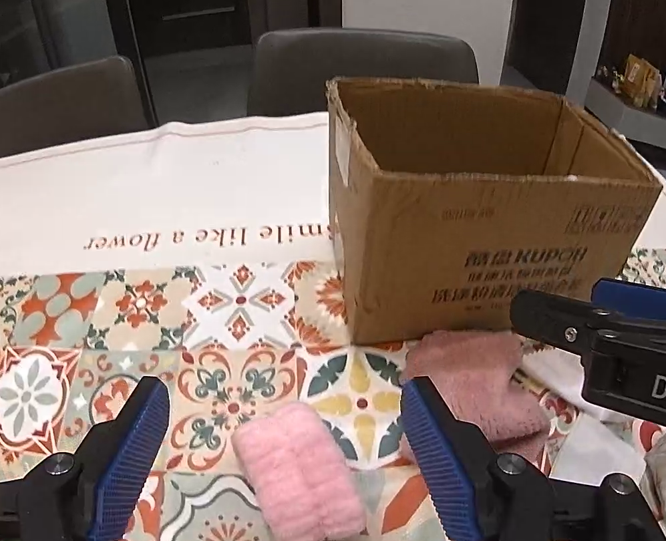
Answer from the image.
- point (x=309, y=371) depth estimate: 297mm
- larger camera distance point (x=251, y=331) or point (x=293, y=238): Point (x=293, y=238)
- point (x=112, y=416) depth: 260mm
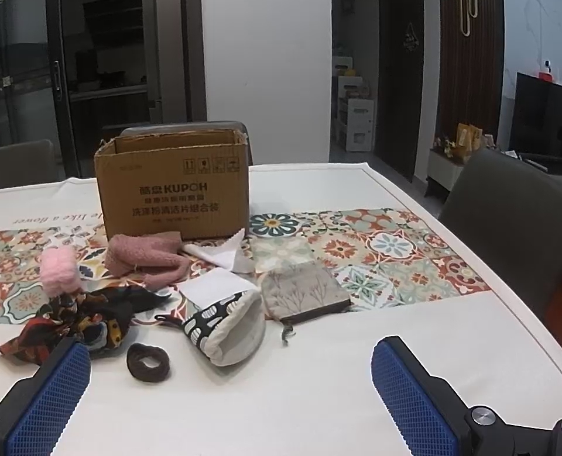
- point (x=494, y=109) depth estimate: 2529mm
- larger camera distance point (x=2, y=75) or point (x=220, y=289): Point (x=2, y=75)
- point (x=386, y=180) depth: 847mm
